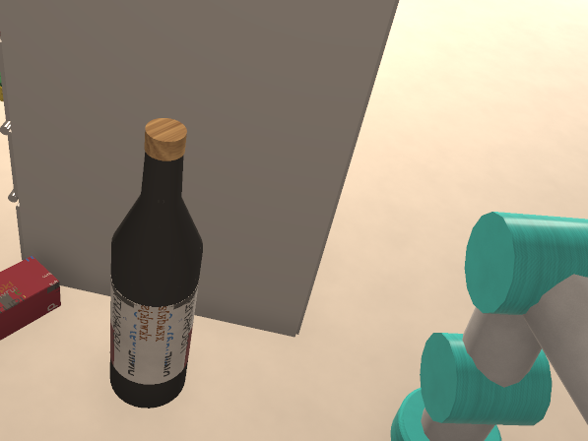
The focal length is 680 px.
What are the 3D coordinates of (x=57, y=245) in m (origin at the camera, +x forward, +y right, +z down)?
(0.704, -0.251, 0.027)

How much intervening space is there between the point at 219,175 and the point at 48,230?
0.21 meters

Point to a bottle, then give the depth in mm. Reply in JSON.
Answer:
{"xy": [155, 278], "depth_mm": 532}

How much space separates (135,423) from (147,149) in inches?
11.50

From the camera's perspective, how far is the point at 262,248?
0.67m

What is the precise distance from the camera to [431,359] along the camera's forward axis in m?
0.61

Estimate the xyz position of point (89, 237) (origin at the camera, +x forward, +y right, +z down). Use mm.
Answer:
(692, -213, 18)

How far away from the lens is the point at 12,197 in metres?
0.76

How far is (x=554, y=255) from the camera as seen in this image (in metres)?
0.50

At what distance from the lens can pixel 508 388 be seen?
0.57 meters

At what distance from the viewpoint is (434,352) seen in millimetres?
610

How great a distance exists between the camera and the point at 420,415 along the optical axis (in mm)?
665

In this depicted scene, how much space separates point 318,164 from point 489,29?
1.06 m

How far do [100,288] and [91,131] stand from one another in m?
0.21

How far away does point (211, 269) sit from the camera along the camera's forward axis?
0.70 metres
